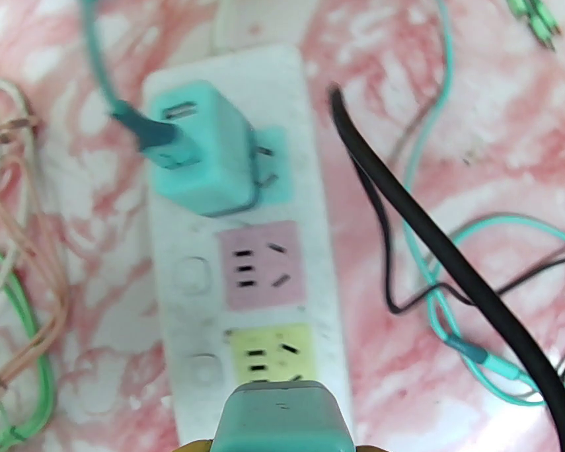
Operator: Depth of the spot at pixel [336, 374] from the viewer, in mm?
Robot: 173 mm
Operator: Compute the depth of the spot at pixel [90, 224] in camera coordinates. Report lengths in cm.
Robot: 23.3 cm
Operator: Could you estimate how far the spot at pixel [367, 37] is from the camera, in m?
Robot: 0.222 m
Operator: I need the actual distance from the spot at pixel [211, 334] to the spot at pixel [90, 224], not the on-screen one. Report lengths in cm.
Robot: 10.3 cm
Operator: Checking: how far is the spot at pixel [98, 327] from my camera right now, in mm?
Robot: 224 mm
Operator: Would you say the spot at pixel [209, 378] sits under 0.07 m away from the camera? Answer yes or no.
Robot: no
